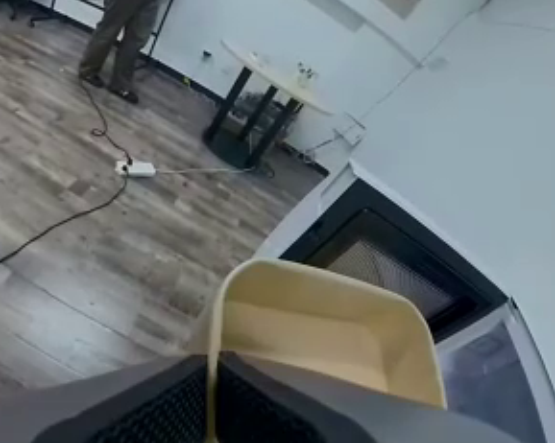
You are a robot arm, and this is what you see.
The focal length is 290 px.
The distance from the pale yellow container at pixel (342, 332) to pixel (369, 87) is 2.9 meters.
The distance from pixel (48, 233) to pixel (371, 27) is 2.8 meters.
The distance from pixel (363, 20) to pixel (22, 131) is 2.7 meters.
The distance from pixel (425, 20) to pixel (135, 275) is 3.0 meters.
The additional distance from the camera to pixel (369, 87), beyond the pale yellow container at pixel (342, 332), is 2.4 meters.
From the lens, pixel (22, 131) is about 1.1 meters away.
